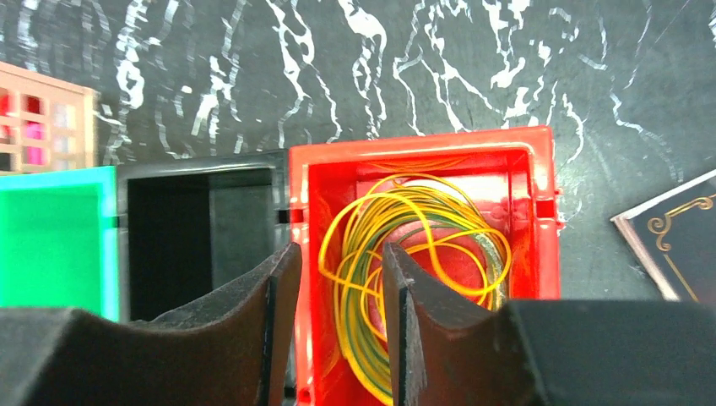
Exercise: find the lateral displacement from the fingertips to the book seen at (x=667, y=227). The lateral shift required before the jaws line up with the book seen at (x=667, y=227) is 168 millimetres right.
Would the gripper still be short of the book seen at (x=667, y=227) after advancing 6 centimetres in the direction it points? No.
